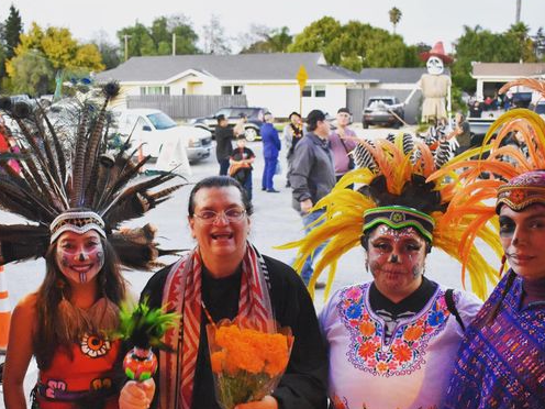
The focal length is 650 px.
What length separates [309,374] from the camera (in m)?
2.39

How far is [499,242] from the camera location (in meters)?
2.79

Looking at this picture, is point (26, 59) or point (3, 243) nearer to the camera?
point (3, 243)

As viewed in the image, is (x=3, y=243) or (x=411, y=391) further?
(x=3, y=243)

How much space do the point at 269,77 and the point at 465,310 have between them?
4369cm

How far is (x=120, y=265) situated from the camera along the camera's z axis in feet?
9.24

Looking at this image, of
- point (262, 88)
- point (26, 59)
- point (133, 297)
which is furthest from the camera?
point (262, 88)

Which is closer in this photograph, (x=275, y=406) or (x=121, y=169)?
(x=275, y=406)

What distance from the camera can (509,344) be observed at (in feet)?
7.09

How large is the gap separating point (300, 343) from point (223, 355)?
1.73ft

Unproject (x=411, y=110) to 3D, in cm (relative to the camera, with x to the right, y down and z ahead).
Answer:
(814, -551, 3979)

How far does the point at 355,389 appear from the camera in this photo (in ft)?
7.76

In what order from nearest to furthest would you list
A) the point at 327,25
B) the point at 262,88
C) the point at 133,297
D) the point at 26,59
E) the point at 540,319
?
the point at 540,319 → the point at 133,297 → the point at 26,59 → the point at 262,88 → the point at 327,25

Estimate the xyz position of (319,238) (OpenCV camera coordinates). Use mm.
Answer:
(199, 146, 2849)

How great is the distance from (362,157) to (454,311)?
775mm

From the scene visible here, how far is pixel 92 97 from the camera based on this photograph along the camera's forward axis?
2.92m

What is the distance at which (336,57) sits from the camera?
213 feet

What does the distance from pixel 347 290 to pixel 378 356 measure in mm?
310

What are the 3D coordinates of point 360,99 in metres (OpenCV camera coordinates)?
(5.87, -7.01, 44.97)

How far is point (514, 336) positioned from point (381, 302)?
0.47m

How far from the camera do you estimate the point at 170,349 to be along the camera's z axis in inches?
94.7

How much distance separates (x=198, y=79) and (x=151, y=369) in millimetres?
44823

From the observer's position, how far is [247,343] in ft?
6.44
